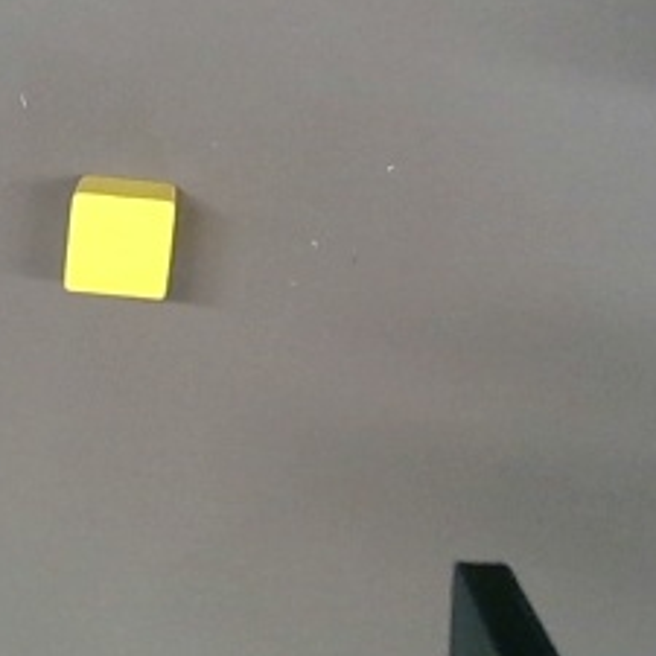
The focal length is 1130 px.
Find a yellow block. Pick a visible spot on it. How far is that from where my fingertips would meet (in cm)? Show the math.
Where the fingertips would meet: pixel (131, 590), depth ≈ 16.4 cm
Yellow block: pixel (118, 217), depth ≈ 55.2 cm
Ahead = object depth - fingertip depth = 55.2 - 16.4 = 38.8 cm
Right of the fingertips ≈ -3.2 cm
Down from the fingertips ≈ -4.1 cm
Distance = sqrt(ahead^2 + right^2 + down^2) = sqrt(38.8^2 + (-3.2)^2 + (-4.1)^2) = 39.1 cm
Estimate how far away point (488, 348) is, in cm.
60.5
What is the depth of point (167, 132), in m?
0.589
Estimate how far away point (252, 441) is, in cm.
61.8
